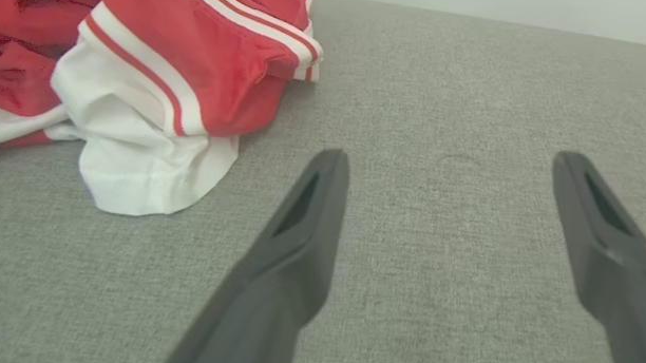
Operator: Where along the depth axis is pixel 336,52, counting from the camera? [m] No need to be exact.
Robot: In this image, the depth of pixel 336,52 is roughly 0.35 m.
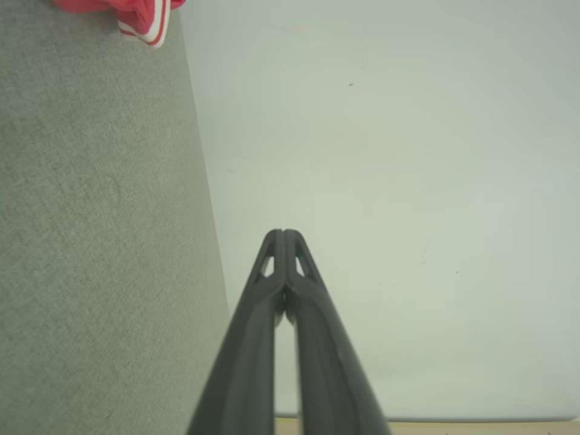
Operator: Where along the depth axis is pixel 250,202, counting from the camera? [m] No need to be exact.
Robot: In this image, the depth of pixel 250,202 is roughly 0.60 m.
